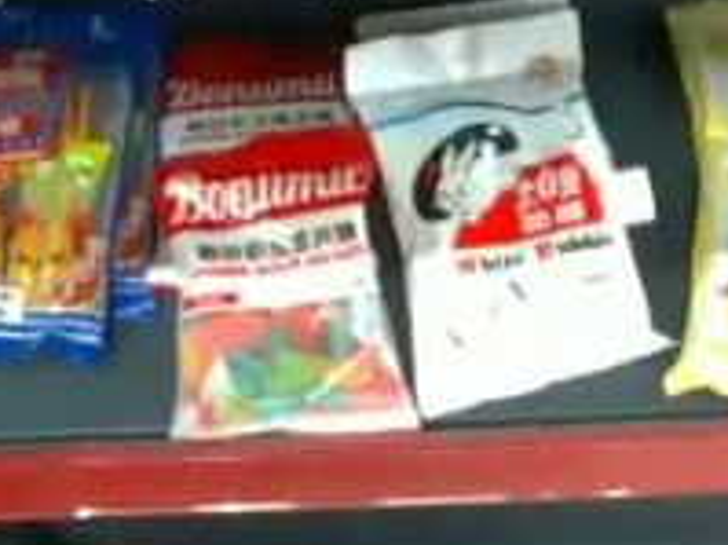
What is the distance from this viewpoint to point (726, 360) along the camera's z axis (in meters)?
0.636

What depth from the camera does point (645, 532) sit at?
1.009 metres

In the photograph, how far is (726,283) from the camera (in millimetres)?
656

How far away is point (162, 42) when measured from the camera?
2.452ft

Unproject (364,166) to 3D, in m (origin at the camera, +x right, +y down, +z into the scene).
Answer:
(0.000, -0.059, 0.663)

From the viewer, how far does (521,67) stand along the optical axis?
0.697 meters

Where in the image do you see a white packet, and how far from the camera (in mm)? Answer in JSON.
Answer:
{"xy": [510, 192], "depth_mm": 662}

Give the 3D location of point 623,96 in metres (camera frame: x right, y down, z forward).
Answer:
(0.161, -0.110, 0.750)

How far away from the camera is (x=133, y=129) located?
70.4 cm

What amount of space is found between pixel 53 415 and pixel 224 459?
9.2 centimetres

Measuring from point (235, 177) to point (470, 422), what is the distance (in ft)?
0.592

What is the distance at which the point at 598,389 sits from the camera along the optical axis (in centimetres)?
64.1

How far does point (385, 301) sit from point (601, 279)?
0.115 meters

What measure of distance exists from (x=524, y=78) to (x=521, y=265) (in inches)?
4.57

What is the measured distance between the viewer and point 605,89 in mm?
754
